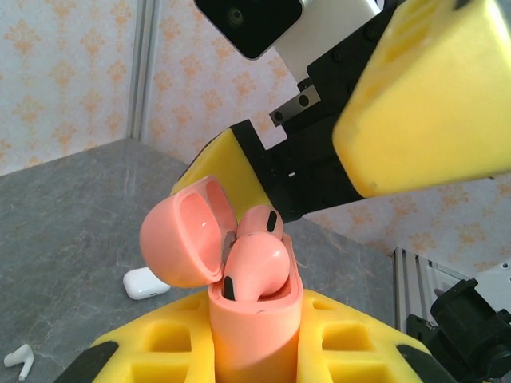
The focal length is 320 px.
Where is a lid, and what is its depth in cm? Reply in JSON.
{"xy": [188, 231], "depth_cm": 6.3}
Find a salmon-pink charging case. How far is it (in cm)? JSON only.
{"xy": [255, 327], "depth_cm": 6.1}
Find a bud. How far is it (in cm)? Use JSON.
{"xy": [25, 353], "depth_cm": 31.1}
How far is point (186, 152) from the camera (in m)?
0.834
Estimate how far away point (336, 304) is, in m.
0.078
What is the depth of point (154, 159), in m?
0.755
